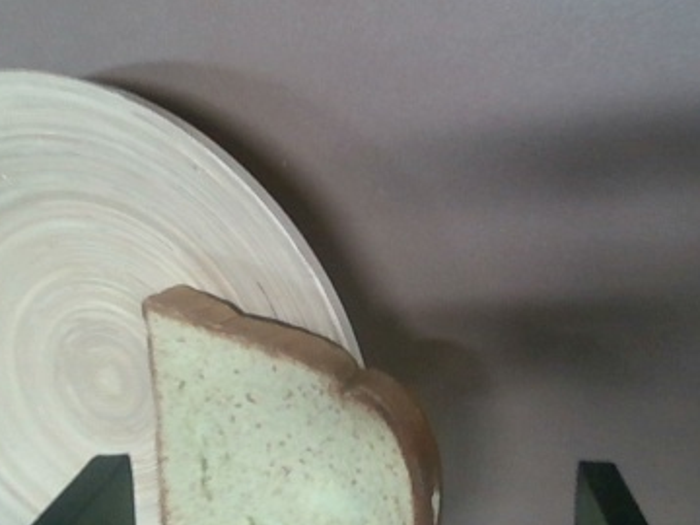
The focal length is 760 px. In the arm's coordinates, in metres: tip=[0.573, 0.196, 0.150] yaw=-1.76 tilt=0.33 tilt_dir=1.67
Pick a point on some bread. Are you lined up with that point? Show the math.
Bread: at (300, 459)
Going straight down, the gripper lands at: (499, 277)
Error right in the image ≈ -0.066 m
Error up in the image ≈ -0.065 m
Image right, in the arm's axes = (cos(yaw), sin(yaw)) = (cos(-1.76), sin(-1.76)) = (-0.188, -0.982)
Image up, in the arm's axes = (-sin(yaw), cos(yaw)) = (0.982, -0.188)
Move = error right · image right + error up · image up = -0.066 · (-0.188, -0.982) + (-0.065) · (0.982, -0.188) = (-0.051, 0.077) m
Goal = tip + move = (0.573, 0.196) + (-0.051, 0.077) = (0.522, 0.273) m
Distance to move = √((-0.051)² + 0.077²) = 0.092 m
Lined up (within 0.02 m)? 0.092 ≥ 0.02, so no
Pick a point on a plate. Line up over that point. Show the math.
Plate: at (2, 220)
Going straight down, the gripper lands at: (499, 277)
Error right in the image ≈ -0.235 m
Error up in the image ≈ 0.013 m
Image right, in the arm's axes = (cos(yaw), sin(yaw)) = (cos(-1.76), sin(-1.76)) = (-0.188, -0.982)
Image up, in the arm's axes = (-sin(yaw), cos(yaw)) = (0.982, -0.188)
Move = error right · image right + error up · image up = -0.235 · (-0.188, -0.982) + 0.013 · (0.982, -0.188) = (0.057, 0.228) m
Goal = tip + move = (0.573, 0.196) + (0.057, 0.228) = (0.630, 0.424) m
Distance to move = √(0.057² + 0.228²) = 0.235 m
Lined up already (within 0.02 m)? 0.235 ≥ 0.02, so no
